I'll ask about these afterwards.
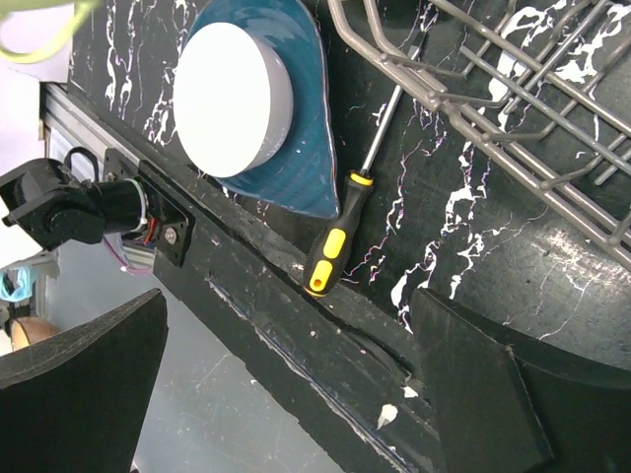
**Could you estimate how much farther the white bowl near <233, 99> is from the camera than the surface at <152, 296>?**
17.7 cm

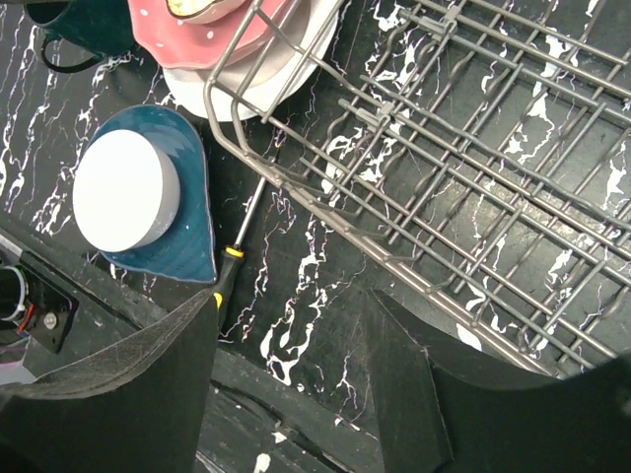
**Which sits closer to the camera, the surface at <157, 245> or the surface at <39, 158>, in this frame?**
the surface at <157, 245>

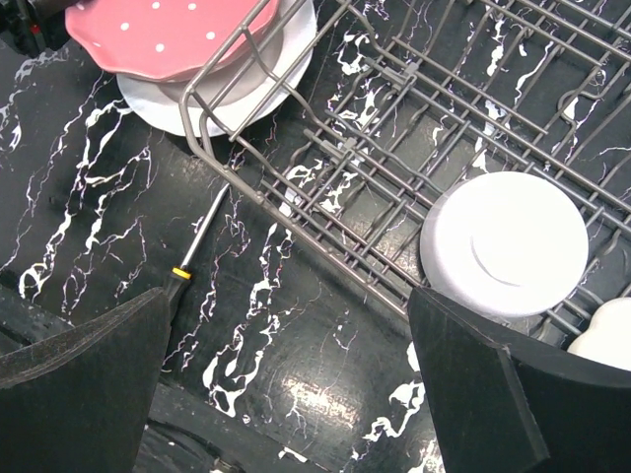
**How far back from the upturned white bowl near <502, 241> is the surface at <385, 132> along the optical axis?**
9.2 cm

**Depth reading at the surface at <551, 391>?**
7.0 cm

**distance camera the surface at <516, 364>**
8.1 cm

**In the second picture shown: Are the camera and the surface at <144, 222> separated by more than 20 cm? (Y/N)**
Y

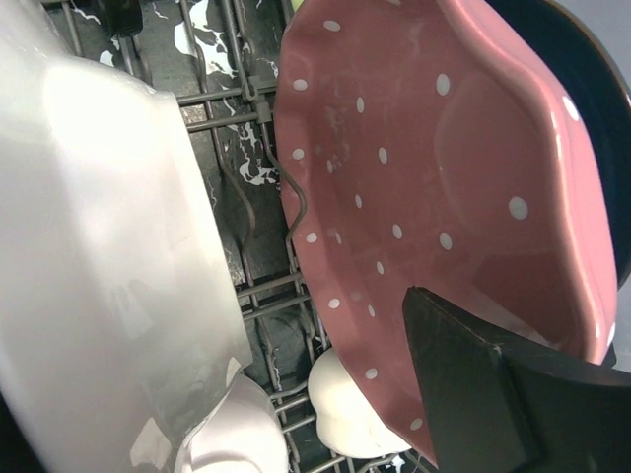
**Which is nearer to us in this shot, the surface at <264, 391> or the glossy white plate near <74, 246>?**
the glossy white plate near <74, 246>

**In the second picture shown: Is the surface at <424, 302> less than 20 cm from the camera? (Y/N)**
N

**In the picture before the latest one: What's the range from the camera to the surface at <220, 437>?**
34.6 cm

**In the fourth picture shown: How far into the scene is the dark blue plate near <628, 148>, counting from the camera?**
14.7 cm

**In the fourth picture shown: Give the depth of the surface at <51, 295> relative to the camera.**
7.6 cm

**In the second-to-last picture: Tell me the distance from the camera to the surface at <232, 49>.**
31.7 cm

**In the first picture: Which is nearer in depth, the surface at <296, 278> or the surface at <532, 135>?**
the surface at <532, 135>

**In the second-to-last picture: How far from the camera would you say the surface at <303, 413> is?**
33.5 cm

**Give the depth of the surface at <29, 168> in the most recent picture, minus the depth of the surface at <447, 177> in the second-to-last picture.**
-27.5 cm

